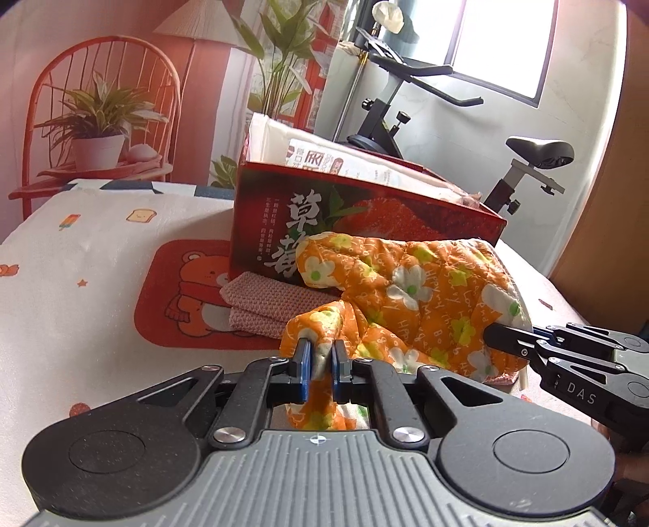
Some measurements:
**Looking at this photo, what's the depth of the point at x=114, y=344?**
Depth: 7.1 inches.

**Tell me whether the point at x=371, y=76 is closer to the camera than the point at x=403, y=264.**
no

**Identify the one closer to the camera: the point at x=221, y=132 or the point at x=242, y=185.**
The point at x=242, y=185, I think.

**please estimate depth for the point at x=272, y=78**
Looks like 26.9 inches.

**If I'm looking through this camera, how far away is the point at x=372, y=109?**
Close to 38.0 inches.

